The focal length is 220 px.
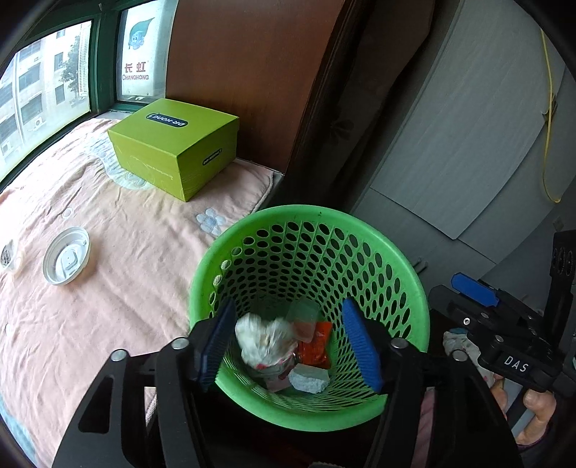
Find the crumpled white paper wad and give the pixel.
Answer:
(265, 340)

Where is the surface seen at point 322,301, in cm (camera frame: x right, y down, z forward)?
(6.8, 11.0, 42.2)

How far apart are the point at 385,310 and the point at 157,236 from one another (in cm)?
33.4

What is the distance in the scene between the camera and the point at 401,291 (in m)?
0.26

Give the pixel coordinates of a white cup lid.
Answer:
[67,256]

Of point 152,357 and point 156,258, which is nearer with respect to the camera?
point 152,357

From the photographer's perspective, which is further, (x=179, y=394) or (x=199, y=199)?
(x=199, y=199)

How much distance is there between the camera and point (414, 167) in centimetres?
50.4

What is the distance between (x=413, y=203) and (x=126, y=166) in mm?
730

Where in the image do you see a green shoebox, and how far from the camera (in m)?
(173,144), 0.248 m

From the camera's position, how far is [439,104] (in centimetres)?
35.7

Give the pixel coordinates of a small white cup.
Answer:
[9, 254]

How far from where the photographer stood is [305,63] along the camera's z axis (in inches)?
9.68

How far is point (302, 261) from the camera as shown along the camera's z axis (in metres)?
0.37

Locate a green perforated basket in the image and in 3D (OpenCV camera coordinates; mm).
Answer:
(403, 259), at (155, 20, 268)

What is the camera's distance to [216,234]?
11.32 inches

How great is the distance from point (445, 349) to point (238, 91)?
0.94 m

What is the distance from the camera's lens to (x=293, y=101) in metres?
0.30

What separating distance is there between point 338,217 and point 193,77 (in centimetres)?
36.7

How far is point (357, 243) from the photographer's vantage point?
12.37 inches

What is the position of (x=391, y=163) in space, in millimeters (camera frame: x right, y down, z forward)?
(281, -222, 526)
